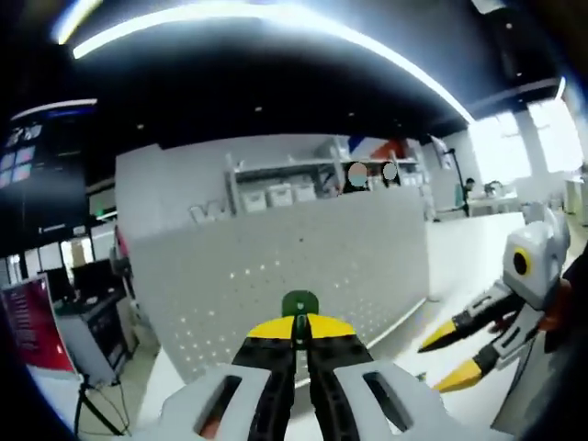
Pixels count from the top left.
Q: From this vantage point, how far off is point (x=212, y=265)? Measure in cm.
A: 27.6 cm
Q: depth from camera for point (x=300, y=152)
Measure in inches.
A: 123.2 in
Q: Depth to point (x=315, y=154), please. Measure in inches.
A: 125.6 in
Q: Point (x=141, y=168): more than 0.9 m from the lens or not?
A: Yes
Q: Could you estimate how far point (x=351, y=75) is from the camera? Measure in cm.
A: 197.0 cm
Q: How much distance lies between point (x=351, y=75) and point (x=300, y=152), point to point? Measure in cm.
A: 154.6 cm
